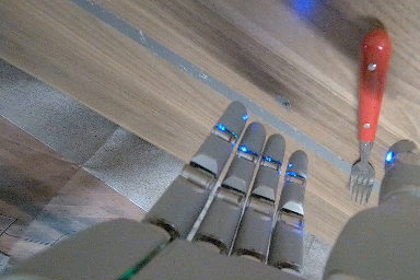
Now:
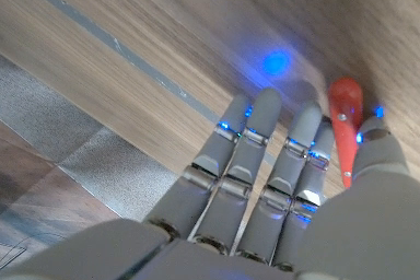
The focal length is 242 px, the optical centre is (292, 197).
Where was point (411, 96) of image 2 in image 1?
[417, 39]
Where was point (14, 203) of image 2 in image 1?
[48, 205]
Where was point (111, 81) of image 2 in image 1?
[131, 76]
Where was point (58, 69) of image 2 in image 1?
[77, 73]
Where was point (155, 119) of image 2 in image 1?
[174, 108]
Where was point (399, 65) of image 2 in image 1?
[405, 11]
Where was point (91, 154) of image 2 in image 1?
[110, 154]
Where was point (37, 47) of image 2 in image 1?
[58, 53]
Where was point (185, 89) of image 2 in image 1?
[206, 70]
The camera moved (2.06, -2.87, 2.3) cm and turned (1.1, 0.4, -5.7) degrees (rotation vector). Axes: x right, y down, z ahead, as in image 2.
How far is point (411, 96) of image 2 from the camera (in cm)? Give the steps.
In image 1: (417, 39)
Lens distortion: small, but non-square pixels can throw off triangulation
Depth ≈ 12.1 cm
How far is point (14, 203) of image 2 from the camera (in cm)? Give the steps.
In image 1: (48, 205)
Lens distortion: small
Without the rotation = (48, 205) rotated by (-1.1, -0.4, 5.7) degrees = (45, 185)
Shift in x = 45 - 14 = 31 px
Pixels from centre = 45 - 292 = -247 px
Depth = (focal length * move right - pixels from centre * move ahead) / shift = (242 * 2.06 - (-247) * 2.3) / 31 = (498.52 - (-568.1)) / 31 = 1066.62 / 31 = 34.4 cm
